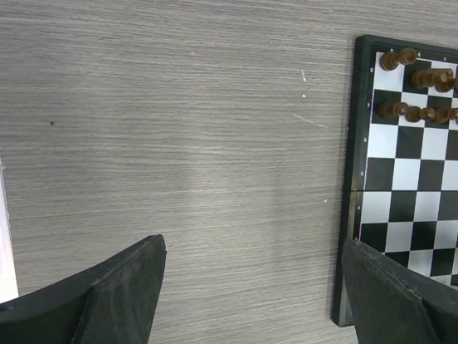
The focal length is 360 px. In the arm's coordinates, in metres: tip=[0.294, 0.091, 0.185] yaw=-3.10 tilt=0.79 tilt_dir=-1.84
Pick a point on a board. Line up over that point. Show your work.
Board: at (447, 166)
Where the gripper would land: (195, 195)
Error right in the image ≈ 0.262 m
Error up in the image ≈ 0.024 m
Image right, in the arm's axes = (cos(yaw), sin(yaw)) = (cos(-3.10), sin(-3.10)) = (-0.999, -0.042)
Image up, in the arm's axes = (-sin(yaw), cos(yaw)) = (0.042, -0.999)
Move = error right * image right + error up * image up = 0.262 * (-0.999, -0.042) + 0.024 * (0.042, -0.999) = (-0.261, -0.035) m
Goal = tip + move = (0.294, 0.091) + (-0.261, -0.035) = (0.033, 0.056) m
Distance to move = sqrt((-0.261)^2 + (-0.035)^2) = 0.263 m
Lined up before moving (within 0.02 m)? 0.263 >= 0.02, so no
